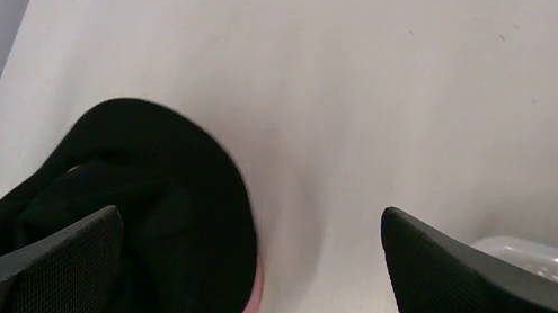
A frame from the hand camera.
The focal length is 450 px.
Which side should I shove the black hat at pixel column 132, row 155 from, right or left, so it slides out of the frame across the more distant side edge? left
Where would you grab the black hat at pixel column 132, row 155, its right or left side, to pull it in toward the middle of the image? right
